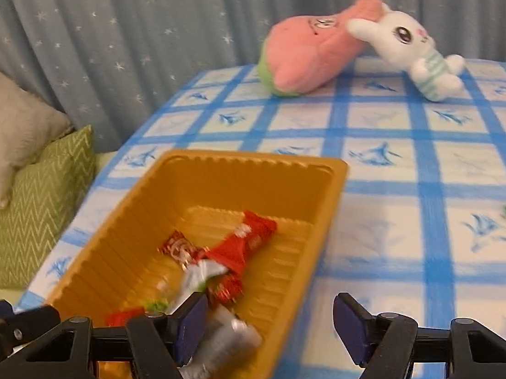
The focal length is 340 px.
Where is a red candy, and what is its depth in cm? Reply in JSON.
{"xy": [254, 230], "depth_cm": 31.8}
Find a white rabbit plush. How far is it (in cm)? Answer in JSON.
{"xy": [397, 36], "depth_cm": 41.7}
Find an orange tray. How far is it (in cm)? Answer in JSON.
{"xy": [196, 193], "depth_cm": 39.1}
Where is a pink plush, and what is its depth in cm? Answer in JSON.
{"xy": [305, 51], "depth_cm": 48.2}
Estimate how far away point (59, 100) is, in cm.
97.5
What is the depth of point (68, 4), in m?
0.75
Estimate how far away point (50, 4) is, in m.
0.74
